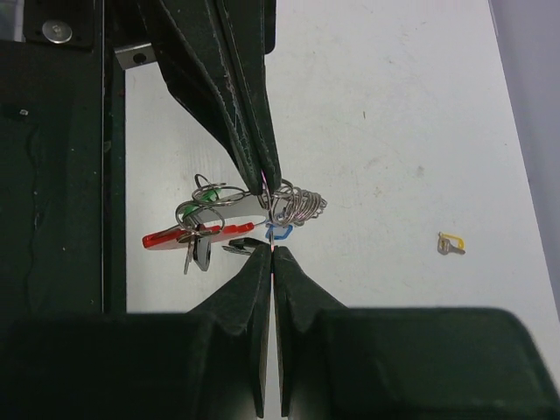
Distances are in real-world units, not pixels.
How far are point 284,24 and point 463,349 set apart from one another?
1.888 ft

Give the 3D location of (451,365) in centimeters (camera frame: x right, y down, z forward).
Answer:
(1.6, 1.4, 3.1)

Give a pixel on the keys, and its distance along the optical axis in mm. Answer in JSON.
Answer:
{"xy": [199, 249], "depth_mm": 179}

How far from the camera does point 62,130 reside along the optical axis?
0.386 meters

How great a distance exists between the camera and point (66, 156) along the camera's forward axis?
1.255 ft

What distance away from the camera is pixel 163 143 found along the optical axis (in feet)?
1.388

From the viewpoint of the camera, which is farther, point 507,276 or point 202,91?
point 507,276

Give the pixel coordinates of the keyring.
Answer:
(296, 207)

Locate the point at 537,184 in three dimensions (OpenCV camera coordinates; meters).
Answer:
(0.490, -0.047, 0.643)

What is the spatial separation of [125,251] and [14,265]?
0.343 feet

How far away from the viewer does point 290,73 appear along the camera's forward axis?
0.509 meters

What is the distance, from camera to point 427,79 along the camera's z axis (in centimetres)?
60.9

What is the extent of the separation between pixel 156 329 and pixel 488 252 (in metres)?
0.657

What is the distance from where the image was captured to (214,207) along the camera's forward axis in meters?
0.161

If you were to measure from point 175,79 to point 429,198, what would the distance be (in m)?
0.488

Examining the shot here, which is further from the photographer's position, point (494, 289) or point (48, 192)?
point (494, 289)

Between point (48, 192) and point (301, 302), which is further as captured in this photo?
point (48, 192)

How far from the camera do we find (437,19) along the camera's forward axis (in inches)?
25.67

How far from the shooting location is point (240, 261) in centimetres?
42.7
